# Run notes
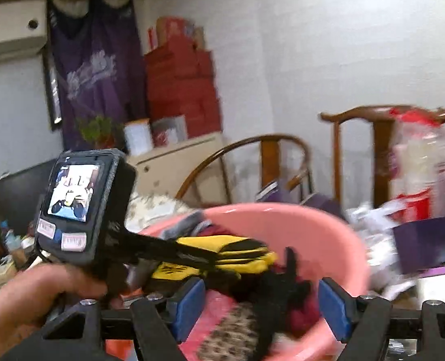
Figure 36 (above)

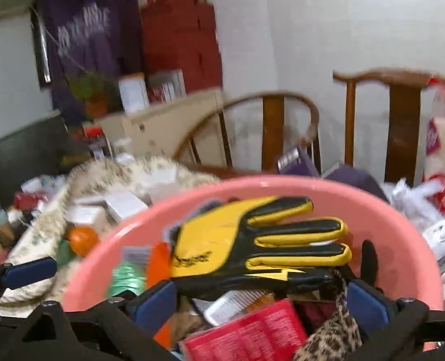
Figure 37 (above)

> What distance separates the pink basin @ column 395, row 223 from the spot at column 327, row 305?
11.2 centimeters
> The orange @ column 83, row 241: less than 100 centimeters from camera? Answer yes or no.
yes
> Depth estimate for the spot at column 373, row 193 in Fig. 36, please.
96.7 centimeters
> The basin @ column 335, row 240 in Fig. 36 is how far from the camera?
32.9 centimeters
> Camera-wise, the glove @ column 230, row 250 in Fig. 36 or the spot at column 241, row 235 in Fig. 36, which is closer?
the glove @ column 230, row 250 in Fig. 36
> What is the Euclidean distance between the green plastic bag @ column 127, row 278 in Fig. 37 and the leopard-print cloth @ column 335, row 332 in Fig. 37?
18.6 centimeters
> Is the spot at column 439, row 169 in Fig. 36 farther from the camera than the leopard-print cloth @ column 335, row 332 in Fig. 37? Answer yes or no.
yes
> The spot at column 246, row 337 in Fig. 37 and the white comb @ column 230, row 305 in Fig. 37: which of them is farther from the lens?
the white comb @ column 230, row 305 in Fig. 37
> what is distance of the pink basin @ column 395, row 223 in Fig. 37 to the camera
25.9 centimeters
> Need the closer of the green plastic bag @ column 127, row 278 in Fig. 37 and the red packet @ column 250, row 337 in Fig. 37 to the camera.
the red packet
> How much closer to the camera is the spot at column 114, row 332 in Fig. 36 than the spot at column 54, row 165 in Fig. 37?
115.8 centimeters
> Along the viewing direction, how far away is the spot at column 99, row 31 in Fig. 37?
155.6 centimeters
